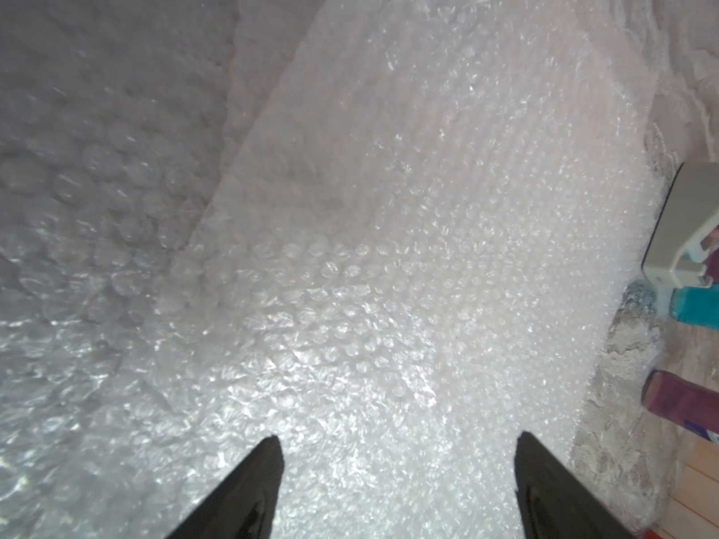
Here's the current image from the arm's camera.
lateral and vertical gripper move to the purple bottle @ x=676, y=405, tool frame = 33.6 cm to the right and 20.6 cm down.
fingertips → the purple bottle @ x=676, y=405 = 43.9 cm.
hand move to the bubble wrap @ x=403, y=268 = 0.3 cm to the right, 1.6 cm up and 8.8 cm forward.
